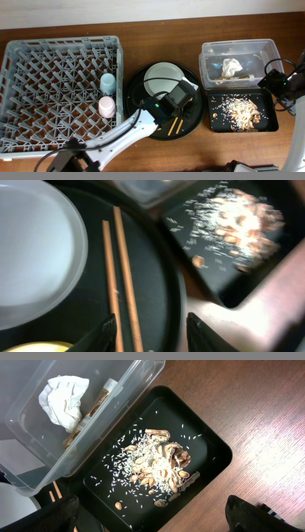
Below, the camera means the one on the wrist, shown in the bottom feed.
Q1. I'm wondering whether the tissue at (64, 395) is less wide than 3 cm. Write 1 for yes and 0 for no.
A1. 0

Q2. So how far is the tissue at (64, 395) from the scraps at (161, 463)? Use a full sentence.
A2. Between the tissue at (64, 395) and the scraps at (161, 463), the distance is 21.8 cm.

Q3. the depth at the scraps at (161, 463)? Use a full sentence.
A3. In this image, the depth of the scraps at (161, 463) is roughly 30.4 cm.

